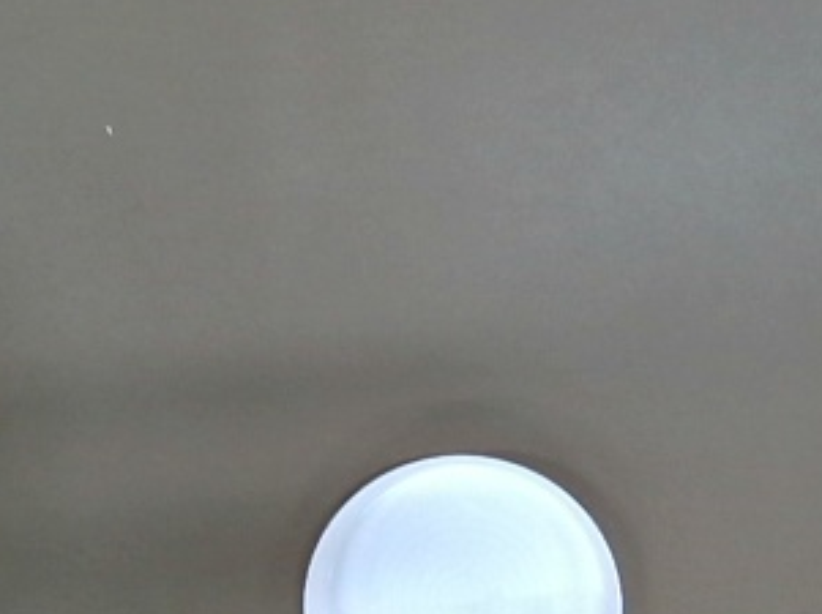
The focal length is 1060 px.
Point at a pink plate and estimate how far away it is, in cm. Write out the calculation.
Position in the image: (383, 560)
Opposite edges: (304, 609), (624, 609)
Size in the image = 624 - 304 = 320 px
Real size ≈ 18.4 cm
Depth = focal length × real size / size in the image = 1060 × 18.4 / 320 = 61.0 cm
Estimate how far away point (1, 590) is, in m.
0.63
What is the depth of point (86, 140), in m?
0.59
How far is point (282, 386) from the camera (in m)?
0.61
